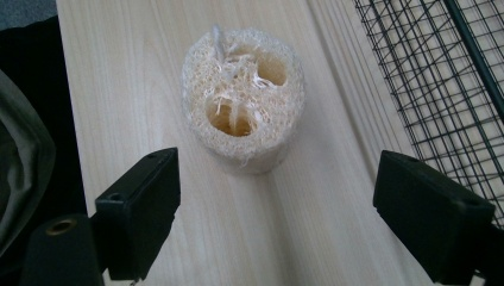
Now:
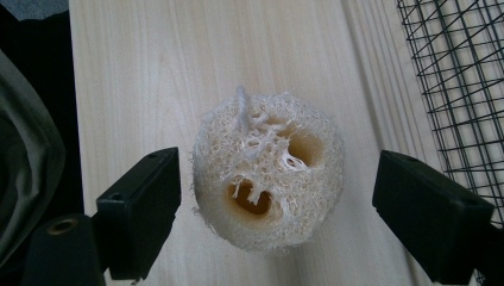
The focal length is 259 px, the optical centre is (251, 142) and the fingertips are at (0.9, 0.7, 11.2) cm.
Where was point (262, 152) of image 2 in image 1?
[236, 74]
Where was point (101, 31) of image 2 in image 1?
[88, 20]
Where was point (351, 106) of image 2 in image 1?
[315, 65]
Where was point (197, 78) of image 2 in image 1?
[179, 53]
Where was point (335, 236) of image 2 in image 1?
[313, 175]
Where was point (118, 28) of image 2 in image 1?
[103, 16]
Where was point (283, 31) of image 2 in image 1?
[251, 8]
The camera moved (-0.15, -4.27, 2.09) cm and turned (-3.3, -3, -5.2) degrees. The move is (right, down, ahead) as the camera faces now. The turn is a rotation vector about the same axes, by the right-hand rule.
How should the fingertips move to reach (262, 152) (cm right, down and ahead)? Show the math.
Same point in image 1: (236, 74)
Lens distortion: small
Corrected for the turn = (236, 74) rotated by (3.3, 3, 5.2) degrees = (256, 57)
Parallax in y = 57 - 152 = -95 px
Pixels from centre = 57 - 142 = -85 px
Depth = (focal length · move down - pixels from centre · move ahead) / parallax = (259 · (-4.27) - (-85) · 2.09) / (-95) = (-1105.93 - (-177.65)) / (-95) = -928.28 / (-95) = 9.8 cm
Right of the camera = (x - centre x) · depth / focal length = (262 - 251) · 9.8 / 259 = 0.4 cm
Down from the camera = (y - centre y) · depth / focal length = (152 - 142) · 9.8 / 259 = 0.4 cm
Offset = (right, down, depth) - fingertips = (0.4, 0.4, 9.8) - (0.9, 0.7, 11.2) = (-0.5, -0.3, -1.4) cm
Between the fingers? yes
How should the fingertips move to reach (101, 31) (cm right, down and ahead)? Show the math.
Same point in image 1: (88, 20)
Lens distortion: small
Corrected for the turn = (88, 20) rotated by (3.3, 3, 5.2) degrees = (114, -9)
Parallax in y = -9 - 31 = -40 px
Pixels from centre = -9 - 142 = -151 px
Depth = (focal length · move down - pixels from centre · move ahead) / parallax = (259 · (-4.27) - (-151) · 2.09) / (-40) = (-1105.93 - (-315.59)) / (-40) = -790.34 / (-40) = 19.8 cm
Right of the camera = (x - centre x) · depth / focal length = (101 - 251) · 19.8 / 259 = -11.5 cm
Down from the camera = (y - centre y) · depth / focal length = (31 - 142) · 19.8 / 259 = -8.5 cm
Offset = (right, down, depth) - fingertips = (-11.5, -8.5, 19.8) - (0.9, 0.7, 11.2) = (-12.4, -9.2, 8.6) cm
Between the fingers? no
